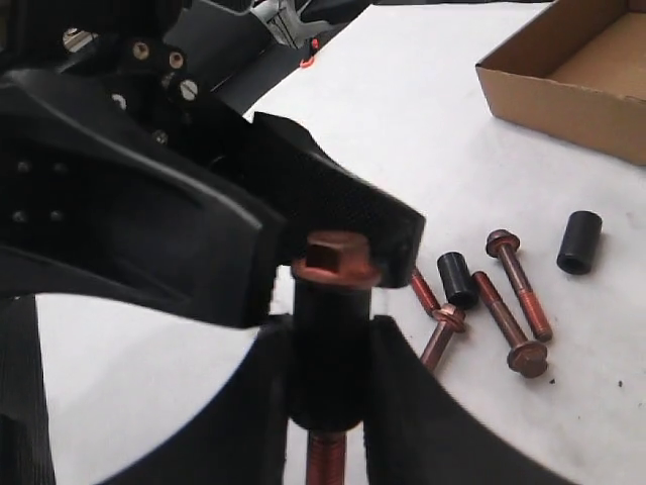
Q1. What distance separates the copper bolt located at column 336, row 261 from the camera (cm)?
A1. Roughly 10.5 centimeters.

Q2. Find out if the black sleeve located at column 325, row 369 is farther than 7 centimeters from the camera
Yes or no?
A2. Yes.

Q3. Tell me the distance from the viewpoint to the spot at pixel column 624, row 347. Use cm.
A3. Roughly 24.1 centimeters.

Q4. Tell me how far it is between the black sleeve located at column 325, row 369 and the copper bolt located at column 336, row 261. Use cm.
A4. Roughly 2.4 centimeters.

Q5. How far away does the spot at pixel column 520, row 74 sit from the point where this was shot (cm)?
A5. Roughly 40.3 centimeters.

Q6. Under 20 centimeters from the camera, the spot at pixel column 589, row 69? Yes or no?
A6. No.

